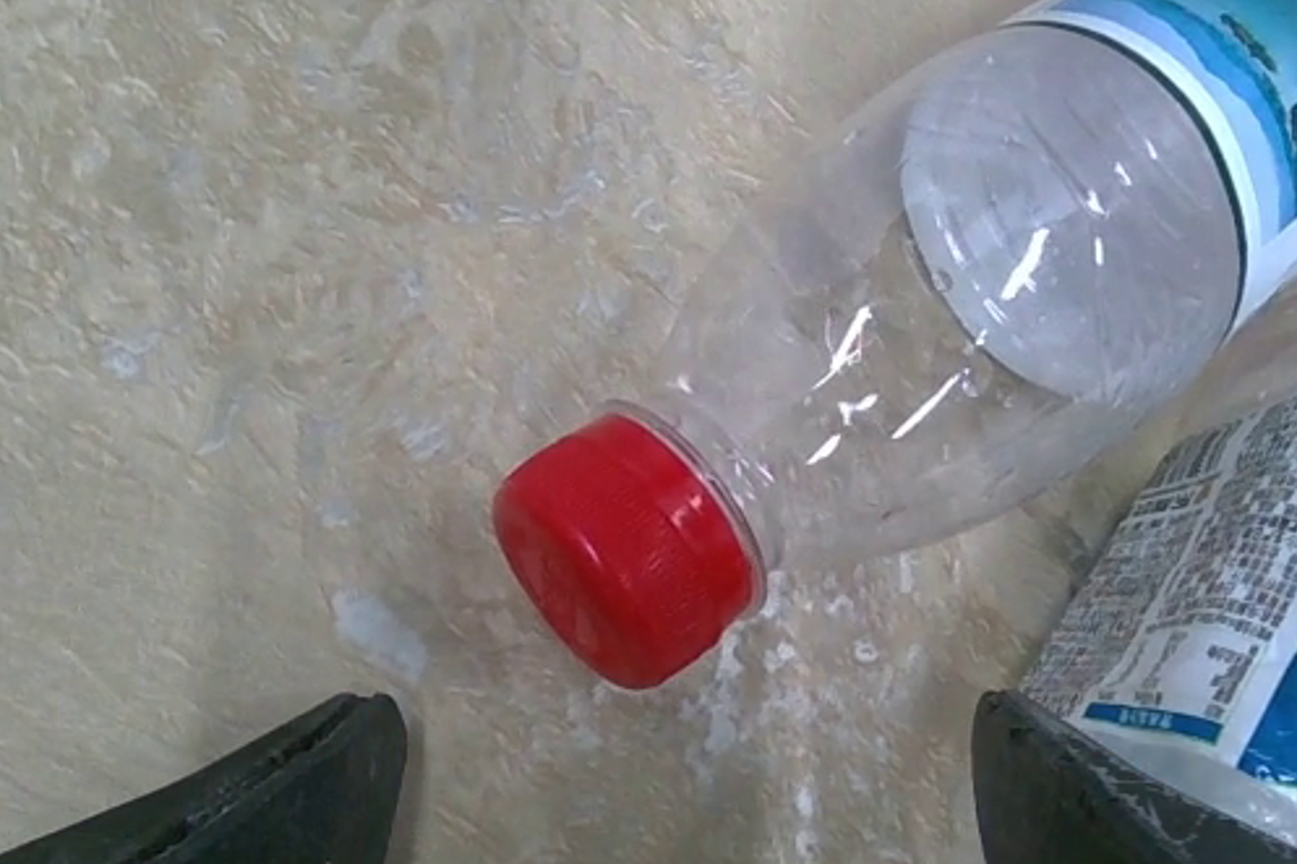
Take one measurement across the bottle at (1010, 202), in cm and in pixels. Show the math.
Real size: about 5.8 cm
Edge pixels: (908, 79), (1170, 397)
Size in pixels = sqrt((1170 - 908)^2 + (397 - 79)^2) = 412 px
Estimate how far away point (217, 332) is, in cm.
15.9
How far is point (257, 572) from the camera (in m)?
0.155
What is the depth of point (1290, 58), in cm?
15.7
